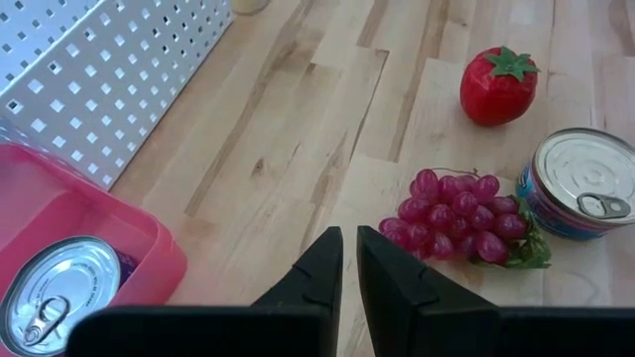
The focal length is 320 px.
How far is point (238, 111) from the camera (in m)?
0.354
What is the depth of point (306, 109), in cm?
35.0
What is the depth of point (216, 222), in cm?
29.0
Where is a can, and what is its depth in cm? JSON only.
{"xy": [576, 178], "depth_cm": 24.6}
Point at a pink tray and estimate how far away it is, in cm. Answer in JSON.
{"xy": [56, 207], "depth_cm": 30.6}
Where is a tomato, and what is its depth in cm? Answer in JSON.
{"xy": [499, 80], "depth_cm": 27.7}
